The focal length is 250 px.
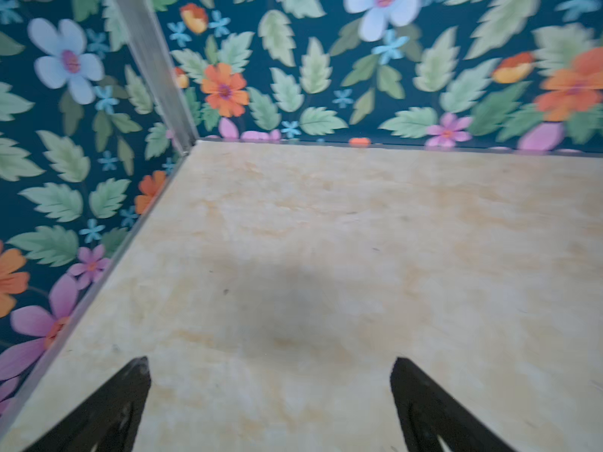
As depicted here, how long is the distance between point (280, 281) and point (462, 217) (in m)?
0.24

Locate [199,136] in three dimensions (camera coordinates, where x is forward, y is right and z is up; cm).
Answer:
(49.3, -20.7, 17.0)

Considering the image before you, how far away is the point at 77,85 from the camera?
12.32 inches

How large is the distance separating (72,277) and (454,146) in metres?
0.60

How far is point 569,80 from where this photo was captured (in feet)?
1.17

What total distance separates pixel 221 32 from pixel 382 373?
459mm

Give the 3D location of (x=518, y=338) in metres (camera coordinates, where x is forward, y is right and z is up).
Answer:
(0.256, 0.198, -0.098)

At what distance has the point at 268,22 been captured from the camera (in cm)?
35.2

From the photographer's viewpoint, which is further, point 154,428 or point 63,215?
point 63,215

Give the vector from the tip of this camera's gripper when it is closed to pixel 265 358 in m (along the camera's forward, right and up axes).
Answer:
(0.152, -0.026, -0.071)

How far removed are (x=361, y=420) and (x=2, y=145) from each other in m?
0.45

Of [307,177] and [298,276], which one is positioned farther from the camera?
[307,177]

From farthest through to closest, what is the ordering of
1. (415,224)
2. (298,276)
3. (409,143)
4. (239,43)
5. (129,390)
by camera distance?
(409,143)
(239,43)
(415,224)
(298,276)
(129,390)

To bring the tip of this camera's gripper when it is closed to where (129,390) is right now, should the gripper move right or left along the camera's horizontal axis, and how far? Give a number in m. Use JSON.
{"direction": "left", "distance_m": 0.038}

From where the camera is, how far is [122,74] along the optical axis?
370 mm

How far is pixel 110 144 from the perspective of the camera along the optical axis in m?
0.36

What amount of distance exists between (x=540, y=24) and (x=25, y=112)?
608mm

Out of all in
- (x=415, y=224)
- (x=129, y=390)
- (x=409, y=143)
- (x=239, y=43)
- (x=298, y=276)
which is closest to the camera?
(x=129, y=390)

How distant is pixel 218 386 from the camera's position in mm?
232

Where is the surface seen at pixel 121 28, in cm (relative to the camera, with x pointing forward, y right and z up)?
(35.7, -27.5, 28.2)

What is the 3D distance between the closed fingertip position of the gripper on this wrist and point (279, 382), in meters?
0.16

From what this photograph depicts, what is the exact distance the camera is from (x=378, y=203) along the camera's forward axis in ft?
1.20

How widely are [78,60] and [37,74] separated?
2.29 inches

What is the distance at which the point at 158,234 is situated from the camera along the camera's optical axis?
352 millimetres

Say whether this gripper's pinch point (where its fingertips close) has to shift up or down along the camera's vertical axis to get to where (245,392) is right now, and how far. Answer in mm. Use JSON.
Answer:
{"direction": "down", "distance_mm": 94}

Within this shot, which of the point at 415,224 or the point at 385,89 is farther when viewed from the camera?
the point at 385,89

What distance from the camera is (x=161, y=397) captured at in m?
0.08
